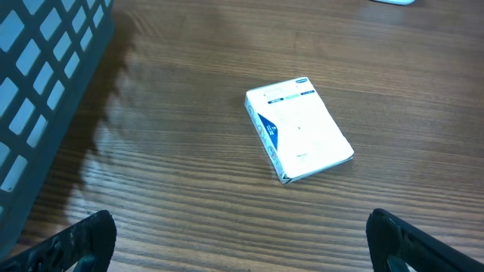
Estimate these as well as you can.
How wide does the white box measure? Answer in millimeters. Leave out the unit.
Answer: 80
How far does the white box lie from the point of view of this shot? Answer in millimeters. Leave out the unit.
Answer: 249
